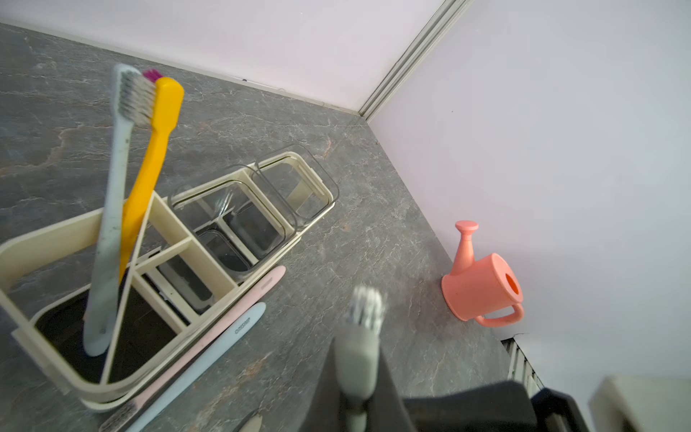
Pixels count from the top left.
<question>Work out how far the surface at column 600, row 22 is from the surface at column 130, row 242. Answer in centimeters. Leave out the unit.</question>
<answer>78.0</answer>
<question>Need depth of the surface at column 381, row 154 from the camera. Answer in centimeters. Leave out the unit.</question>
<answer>68.4</answer>
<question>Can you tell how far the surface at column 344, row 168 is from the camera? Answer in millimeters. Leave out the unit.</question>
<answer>523</answer>
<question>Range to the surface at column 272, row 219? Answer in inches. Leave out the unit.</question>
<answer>8.8</answer>
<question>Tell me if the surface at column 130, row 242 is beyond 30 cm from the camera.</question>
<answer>no</answer>
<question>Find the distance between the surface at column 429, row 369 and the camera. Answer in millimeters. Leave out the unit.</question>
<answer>380</answer>
